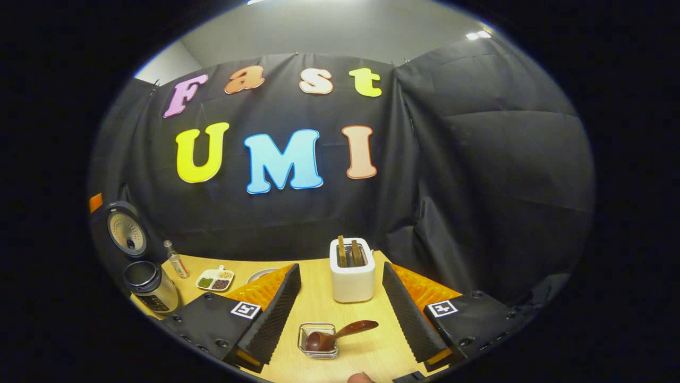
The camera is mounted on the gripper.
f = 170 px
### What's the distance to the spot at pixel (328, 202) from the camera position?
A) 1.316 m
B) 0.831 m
B

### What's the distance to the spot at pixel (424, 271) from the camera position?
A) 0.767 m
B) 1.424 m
A

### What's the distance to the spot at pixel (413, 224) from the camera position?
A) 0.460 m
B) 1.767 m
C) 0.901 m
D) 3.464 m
C

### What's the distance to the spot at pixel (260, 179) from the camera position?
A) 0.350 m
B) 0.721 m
B

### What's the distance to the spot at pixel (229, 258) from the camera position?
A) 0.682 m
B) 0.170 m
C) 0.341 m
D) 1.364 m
A

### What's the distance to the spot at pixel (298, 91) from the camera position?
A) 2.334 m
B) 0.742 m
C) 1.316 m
B

